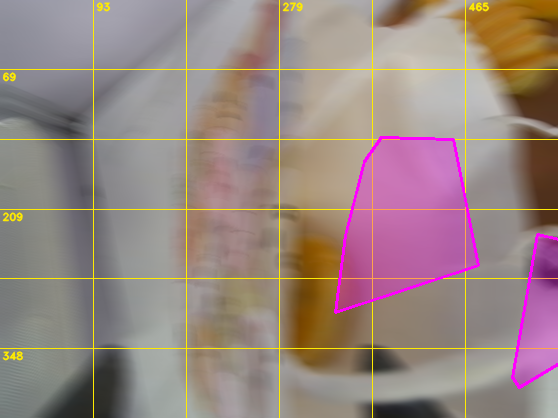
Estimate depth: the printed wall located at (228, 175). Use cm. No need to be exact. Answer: Approx. 18 cm
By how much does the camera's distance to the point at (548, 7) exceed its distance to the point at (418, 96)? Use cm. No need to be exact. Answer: Approx. 9 cm
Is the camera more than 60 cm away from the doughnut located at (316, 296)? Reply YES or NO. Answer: NO
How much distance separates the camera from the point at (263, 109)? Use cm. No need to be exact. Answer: Approx. 14 cm
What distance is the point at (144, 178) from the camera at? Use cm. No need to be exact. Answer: Approx. 49 cm
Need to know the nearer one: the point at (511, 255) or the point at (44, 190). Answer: The point at (511, 255)
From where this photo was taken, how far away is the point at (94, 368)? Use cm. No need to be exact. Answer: Approx. 8 cm
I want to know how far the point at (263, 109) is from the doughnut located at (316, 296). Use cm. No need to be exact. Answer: Approx. 18 cm
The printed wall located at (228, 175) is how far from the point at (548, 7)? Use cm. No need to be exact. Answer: Approx. 33 cm
